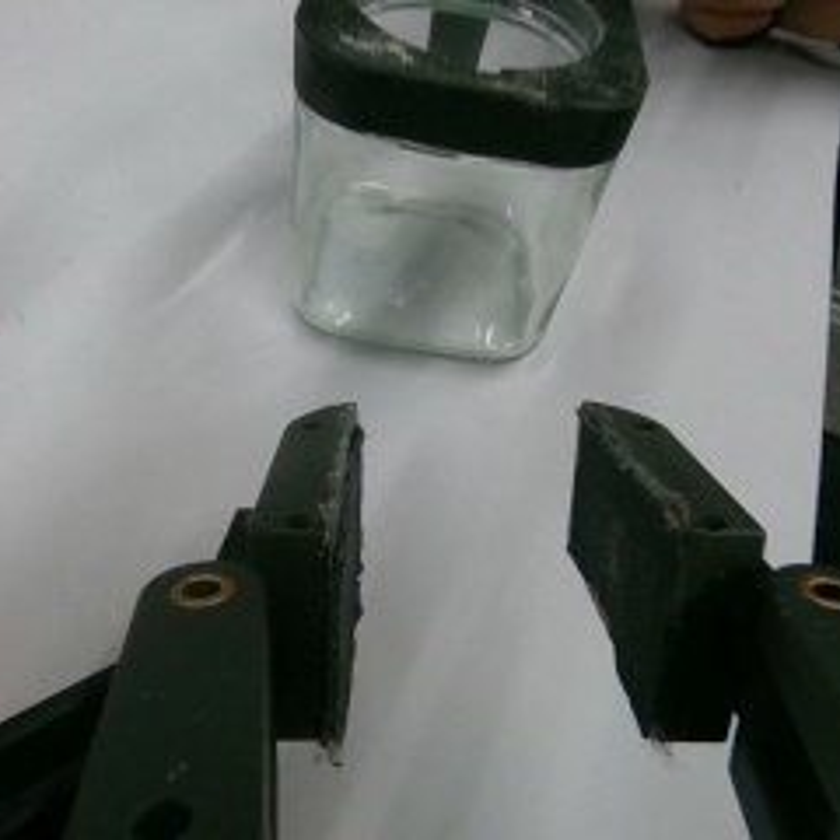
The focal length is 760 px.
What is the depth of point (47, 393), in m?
0.187
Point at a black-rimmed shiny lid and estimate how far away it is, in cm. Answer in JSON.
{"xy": [544, 113], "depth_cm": 14.5}
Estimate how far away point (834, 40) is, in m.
0.344
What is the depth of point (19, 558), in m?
0.161
